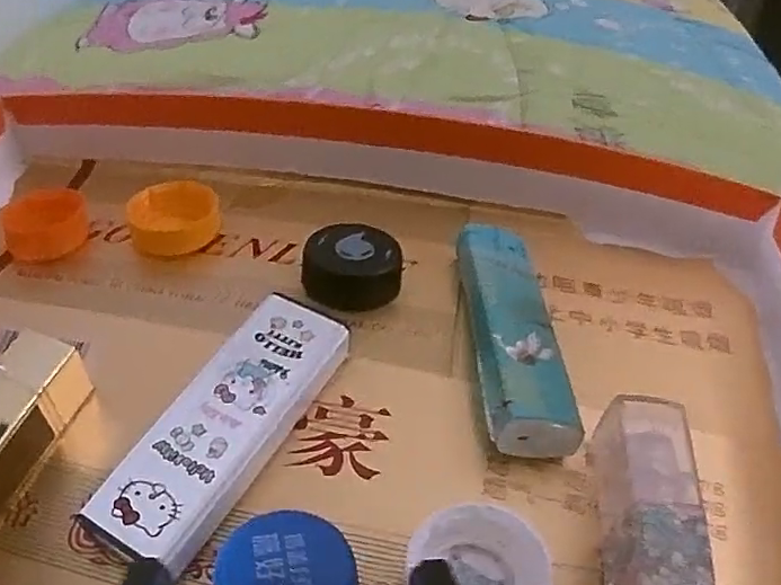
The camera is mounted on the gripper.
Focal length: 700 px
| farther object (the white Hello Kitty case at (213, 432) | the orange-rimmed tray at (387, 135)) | The orange-rimmed tray. |
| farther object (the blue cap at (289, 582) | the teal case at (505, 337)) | The teal case. |
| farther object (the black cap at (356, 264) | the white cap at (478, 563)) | The black cap. |
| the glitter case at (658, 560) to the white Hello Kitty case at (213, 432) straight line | 0.101 metres. |
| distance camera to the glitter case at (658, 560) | 0.126 metres. |
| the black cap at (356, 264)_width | 0.030 metres. |
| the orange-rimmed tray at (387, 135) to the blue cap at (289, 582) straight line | 0.156 metres. |
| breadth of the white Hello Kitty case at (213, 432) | 0.027 metres. |
